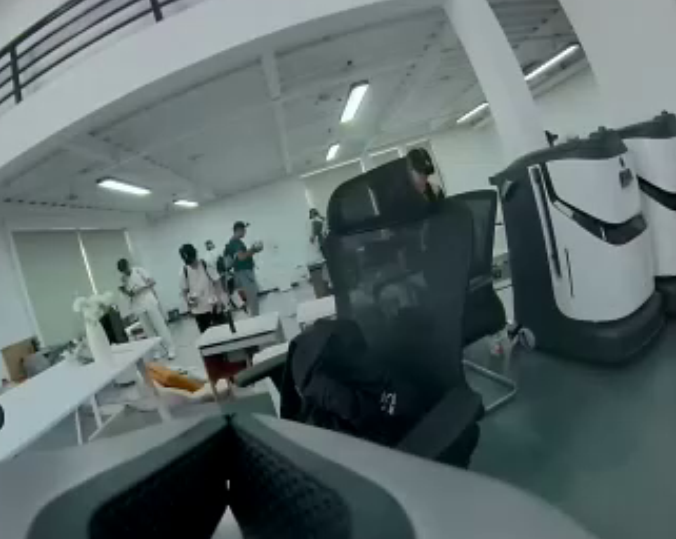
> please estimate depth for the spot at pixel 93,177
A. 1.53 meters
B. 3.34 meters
B. 3.34 meters
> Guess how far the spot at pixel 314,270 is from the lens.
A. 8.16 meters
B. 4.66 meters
B. 4.66 meters
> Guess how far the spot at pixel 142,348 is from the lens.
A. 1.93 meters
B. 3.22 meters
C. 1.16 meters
C. 1.16 meters
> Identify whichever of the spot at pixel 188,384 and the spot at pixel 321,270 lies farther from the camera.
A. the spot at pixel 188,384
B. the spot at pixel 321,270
B. the spot at pixel 321,270
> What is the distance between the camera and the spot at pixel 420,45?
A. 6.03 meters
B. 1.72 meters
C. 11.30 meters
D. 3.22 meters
D. 3.22 meters
